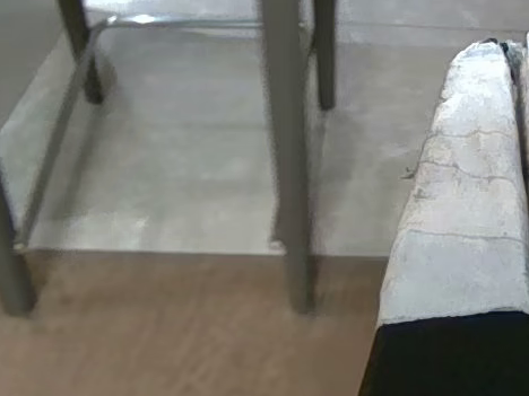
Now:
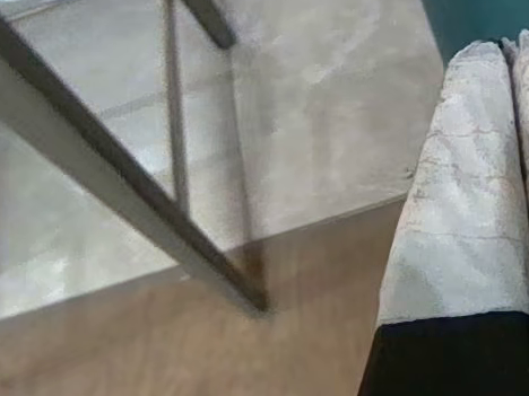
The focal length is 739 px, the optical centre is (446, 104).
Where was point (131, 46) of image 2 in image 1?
[245, 84]
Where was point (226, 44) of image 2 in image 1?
[326, 106]
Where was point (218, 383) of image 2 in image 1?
[253, 354]
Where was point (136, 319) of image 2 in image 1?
[194, 284]
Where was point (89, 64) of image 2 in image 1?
[206, 86]
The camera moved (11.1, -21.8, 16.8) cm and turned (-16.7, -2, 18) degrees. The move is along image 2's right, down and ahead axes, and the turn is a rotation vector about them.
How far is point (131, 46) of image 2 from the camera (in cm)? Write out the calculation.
Match in image 1: (245, 84)
Lens distortion: small
With the camera's turn undone = (245, 84) rotated by (16.7, 2, -18) degrees = (234, -72)
Disparity in y = -72 - 46 = -118 px
Pixels from centre = -72 - 104 = -176 px
Depth = (focal length · move down - pixels from centre · move ahead) / disparity = (739 · (-21.8) - (-176) · 16.8) / (-118) = (-16110.2 - (-2956.8)) / (-118) = -13153.4 / (-118) = 111.5 cm
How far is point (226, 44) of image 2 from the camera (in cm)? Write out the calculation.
Match in image 1: (326, 106)
Lens distortion: small
With the camera's turn undone = (326, 106) rotated by (16.7, 2, -18) degrees = (321, -76)
Disparity in y = -76 - 44 = -120 px
Pixels from centre = -76 - 104 = -180 px
Depth = (focal length · move down - pixels from centre · move ahead) / disparity = (739 · (-21.8) - (-180) · 16.8) / (-120) = (-16110.2 - (-3024)) / (-120) = -13086.2 / (-120) = 109.1 cm
